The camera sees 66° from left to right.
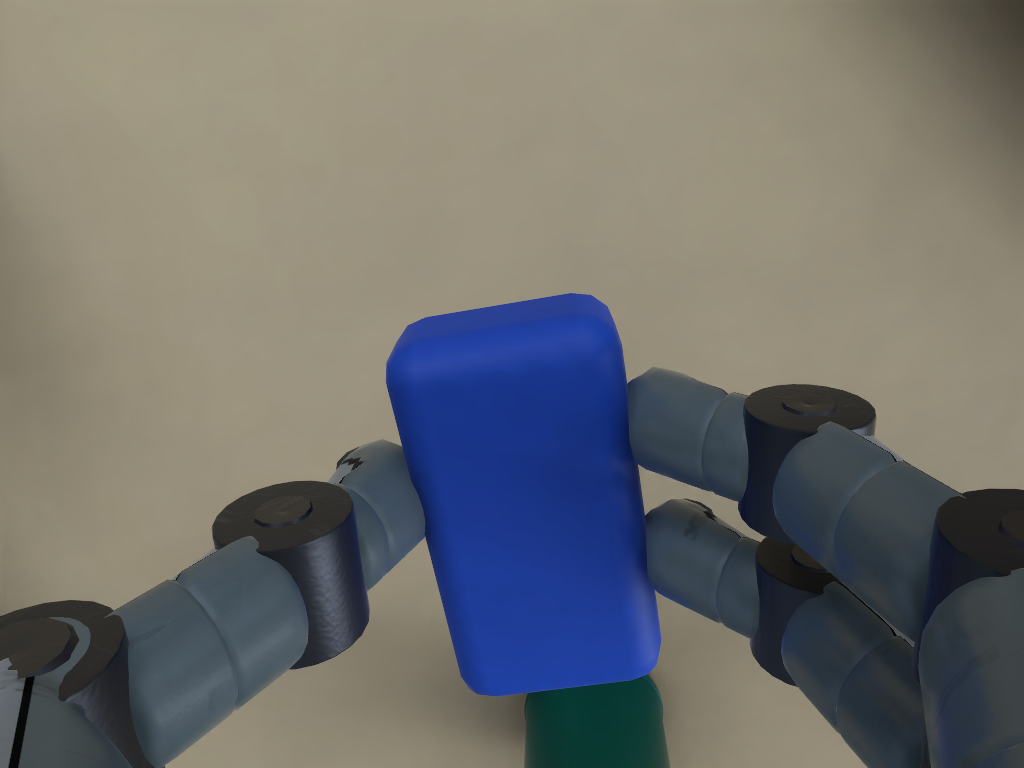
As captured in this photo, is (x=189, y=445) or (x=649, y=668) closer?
(x=649, y=668)

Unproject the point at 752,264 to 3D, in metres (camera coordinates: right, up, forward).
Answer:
(0.062, 0.031, 0.204)

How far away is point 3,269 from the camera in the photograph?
21.5cm

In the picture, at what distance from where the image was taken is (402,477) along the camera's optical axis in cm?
11.8

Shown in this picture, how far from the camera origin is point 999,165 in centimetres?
19.2

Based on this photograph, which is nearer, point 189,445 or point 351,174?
point 351,174

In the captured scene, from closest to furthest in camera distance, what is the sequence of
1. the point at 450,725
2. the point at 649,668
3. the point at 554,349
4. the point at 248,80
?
1. the point at 554,349
2. the point at 649,668
3. the point at 248,80
4. the point at 450,725

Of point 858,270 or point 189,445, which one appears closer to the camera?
point 858,270

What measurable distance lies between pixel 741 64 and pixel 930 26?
4.3 cm

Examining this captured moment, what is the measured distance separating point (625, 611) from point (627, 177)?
0.115 metres

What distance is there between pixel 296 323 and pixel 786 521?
0.513 ft

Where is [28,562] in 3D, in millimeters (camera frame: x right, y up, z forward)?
(-155, -57, 251)

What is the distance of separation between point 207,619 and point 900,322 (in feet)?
0.612

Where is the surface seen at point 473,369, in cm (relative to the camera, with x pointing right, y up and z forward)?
(-0.5, 0.2, 10.9)

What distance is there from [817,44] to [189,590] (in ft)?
0.580

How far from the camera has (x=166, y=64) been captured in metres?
0.193

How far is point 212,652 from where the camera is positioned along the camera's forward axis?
8.7 centimetres

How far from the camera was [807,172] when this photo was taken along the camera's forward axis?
19.5 cm

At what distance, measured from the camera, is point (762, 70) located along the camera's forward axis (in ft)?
0.612

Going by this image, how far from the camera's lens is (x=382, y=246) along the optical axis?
0.207 m

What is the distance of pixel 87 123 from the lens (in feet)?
0.654

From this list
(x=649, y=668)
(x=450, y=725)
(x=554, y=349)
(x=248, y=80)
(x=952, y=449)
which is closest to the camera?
(x=554, y=349)

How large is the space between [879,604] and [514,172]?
0.475ft
